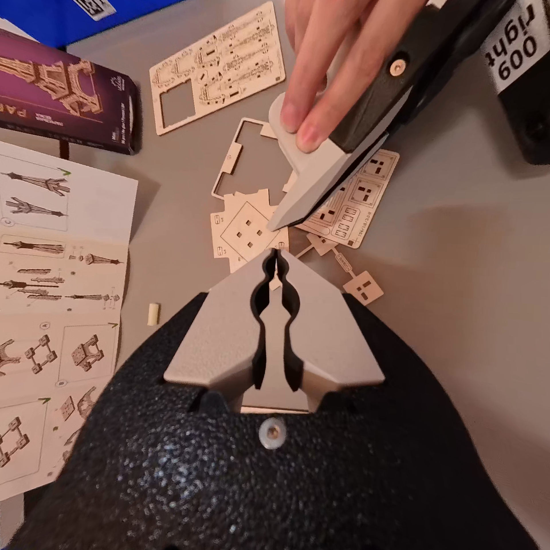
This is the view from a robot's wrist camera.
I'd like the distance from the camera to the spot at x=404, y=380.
~6.5 cm

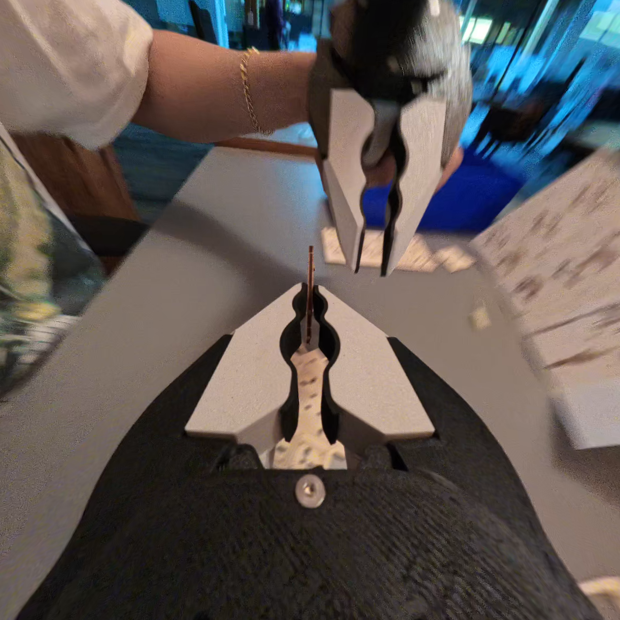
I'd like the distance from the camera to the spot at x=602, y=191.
~31.5 cm

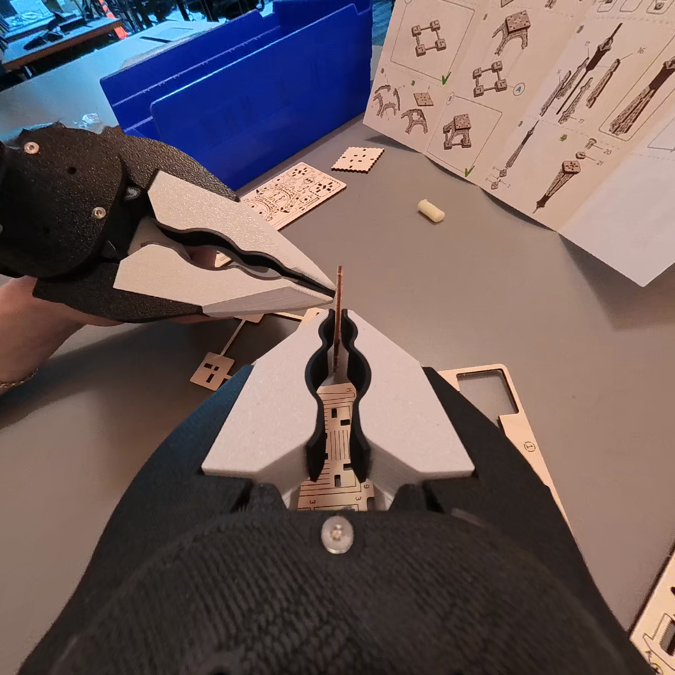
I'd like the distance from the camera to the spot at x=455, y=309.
~19.6 cm

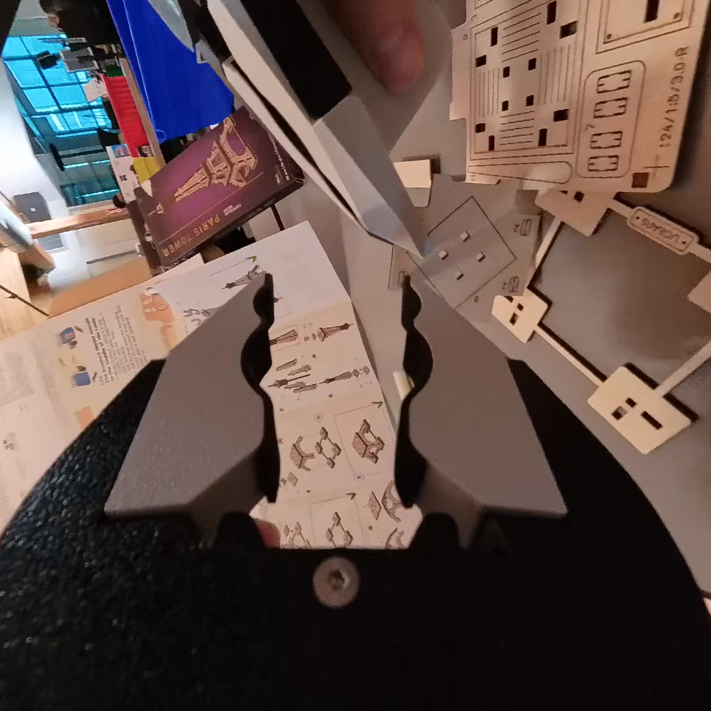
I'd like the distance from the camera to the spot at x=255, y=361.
~9.8 cm

